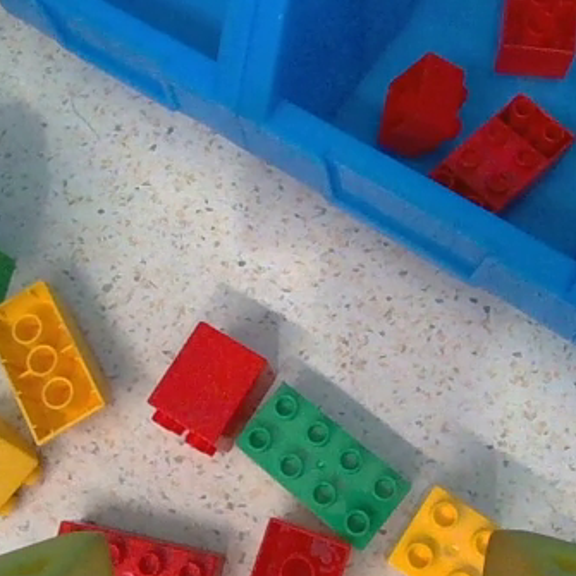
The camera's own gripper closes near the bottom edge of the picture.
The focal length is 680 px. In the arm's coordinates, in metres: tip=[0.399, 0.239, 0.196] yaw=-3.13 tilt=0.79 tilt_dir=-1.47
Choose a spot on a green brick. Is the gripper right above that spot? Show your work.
Green brick: pixel (349, 489)
Spot straight below the gripper: (332, 553)
Gap right in the image ≈ 0.007 m
Gap up in the image ≈ 0.023 m
Image right, in the arm's axes = (cos(yaw), sin(yaw)) = (cos(-3.13), sin(-3.13)) = (-1.000, -0.012)
Image up, in the arm's axes = (-sin(yaw), cos(yaw)) = (0.012, -1.000)
Move = gap right × image right + gap up × image up = 0.007 × (-1.000, -0.012) + 0.023 × (0.012, -1.000) = (-0.007, -0.023) m
New position = tip + move = (0.399, 0.239) + (-0.007, -0.023) = (0.392, 0.216) m
Distance to move = √((-0.007)² + (-0.023)²) = 0.024 m
Lined up (within 0.02 m)? 0.024 ≥ 0.02, so no
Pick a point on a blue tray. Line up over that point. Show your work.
Blue tray: pixel (267, 16)
Spot straight below the gripper: (332, 553)
Gap right in the image ≈ -0.016 m
Gap up in the image ≈ 0.176 m
Image right, in the arm's axes = (cos(yaw), sin(yaw)) = (cos(-3.13), sin(-3.13)) = (-1.000, -0.012)
Image up, in the arm's axes = (-sin(yaw), cos(yaw)) = (0.012, -1.000)
Move = gap right × image right + gap up × image up = -0.016 × (-1.000, -0.012) + 0.176 × (0.012, -1.000) = (0.018, -0.176) m
New position = tip + move = (0.399, 0.239) + (0.018, -0.176) = (0.417, 0.063) m
Distance to move = √(0.018² + (-0.176)²) = 0.177 m
Lined up already (within 0.02 m)? 0.177 ≥ 0.02, so no
